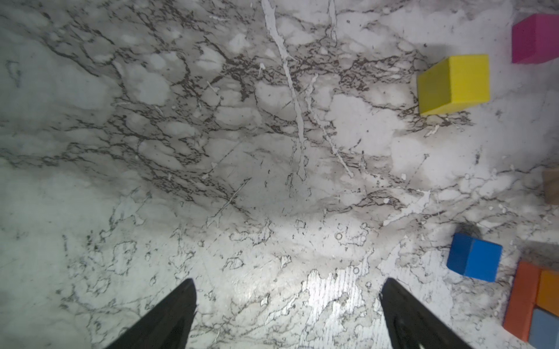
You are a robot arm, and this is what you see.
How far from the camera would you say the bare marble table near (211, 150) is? Approx. 14.4 centimeters
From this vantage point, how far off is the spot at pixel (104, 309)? Approx. 13.9 centimeters
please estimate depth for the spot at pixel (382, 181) Approx. 16.0 centimeters
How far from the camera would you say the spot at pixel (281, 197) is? Approx. 15.1 centimeters
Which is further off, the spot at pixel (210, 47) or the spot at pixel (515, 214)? The spot at pixel (515, 214)
